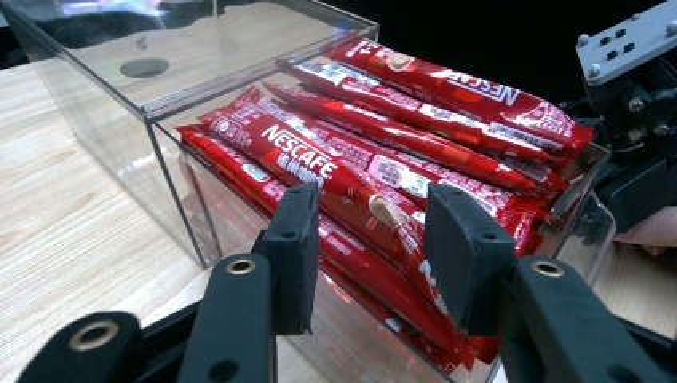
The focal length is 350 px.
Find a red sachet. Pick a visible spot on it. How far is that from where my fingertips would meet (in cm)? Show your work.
Where the fingertips would meet: pixel (368, 214), depth ≈ 11.4 cm
Red sachet: pixel (521, 115), depth ≈ 16.1 cm
Ahead = object depth − fingertip depth = 16.1 − 11.4 = 4.7 cm
Right of the fingertips ≈ 7.6 cm
Down from the fingertips ≈ -4.3 cm
Straight-line distance = √(ahead² + right² + down²) = √(4.7² + 7.6² + (-4.3)²) = 9.9 cm
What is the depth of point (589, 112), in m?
0.240
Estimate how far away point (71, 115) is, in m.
0.249
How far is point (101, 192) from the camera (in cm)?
25.2
